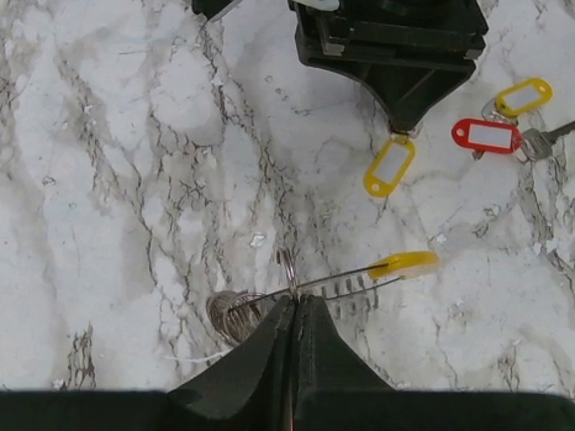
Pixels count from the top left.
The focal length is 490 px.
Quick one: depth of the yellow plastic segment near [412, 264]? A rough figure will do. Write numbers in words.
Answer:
Thirteen inches
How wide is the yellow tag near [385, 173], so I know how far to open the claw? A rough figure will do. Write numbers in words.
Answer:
One inch
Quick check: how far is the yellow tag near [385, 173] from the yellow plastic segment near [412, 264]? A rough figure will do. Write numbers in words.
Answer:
Three inches
